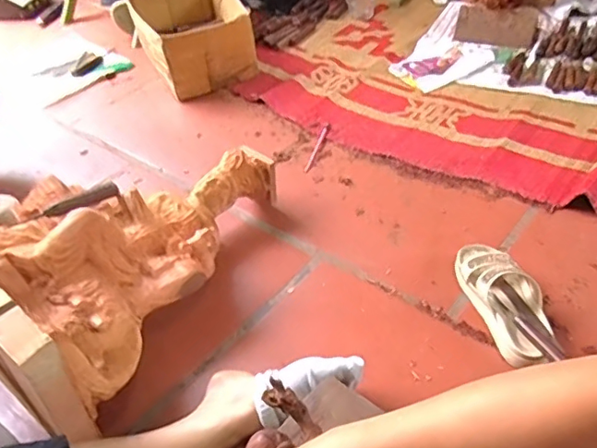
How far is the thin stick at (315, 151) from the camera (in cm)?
114.8
